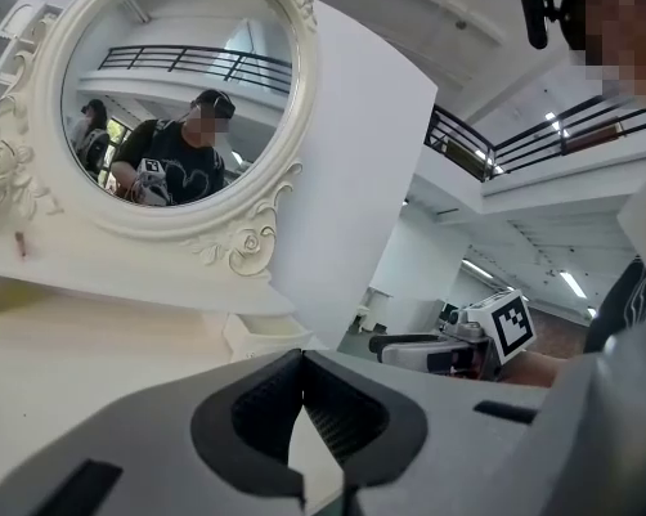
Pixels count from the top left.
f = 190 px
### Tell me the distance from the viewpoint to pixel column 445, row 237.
About 148.3 inches.

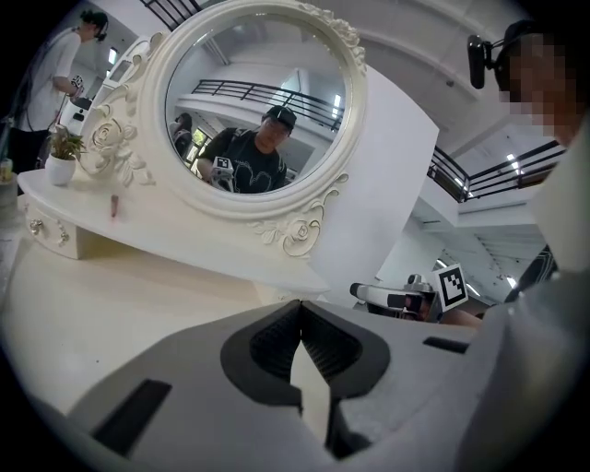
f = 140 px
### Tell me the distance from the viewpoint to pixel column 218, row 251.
About 10.3 inches.

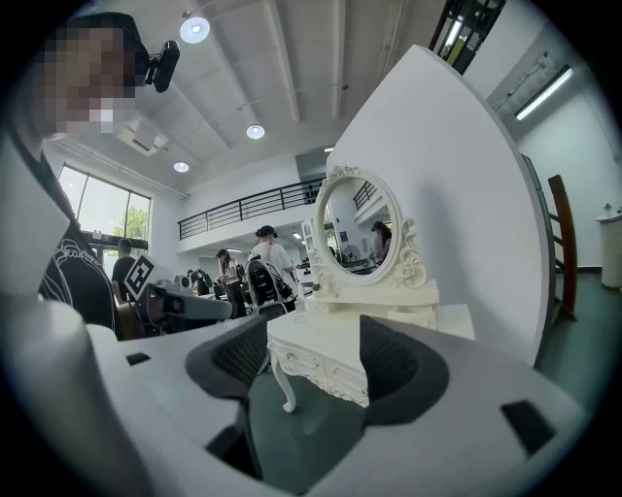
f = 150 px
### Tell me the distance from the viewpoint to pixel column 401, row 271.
About 23.4 inches.

